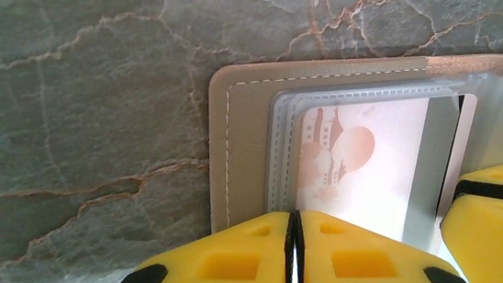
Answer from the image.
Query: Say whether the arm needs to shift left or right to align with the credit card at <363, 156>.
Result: Right.
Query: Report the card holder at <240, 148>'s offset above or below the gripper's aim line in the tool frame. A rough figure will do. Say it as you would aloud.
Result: Up by one inch.
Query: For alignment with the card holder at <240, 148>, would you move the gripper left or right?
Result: Left.
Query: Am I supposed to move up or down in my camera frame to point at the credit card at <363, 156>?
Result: Up.
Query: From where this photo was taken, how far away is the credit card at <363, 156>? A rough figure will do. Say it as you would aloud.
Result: Four inches.
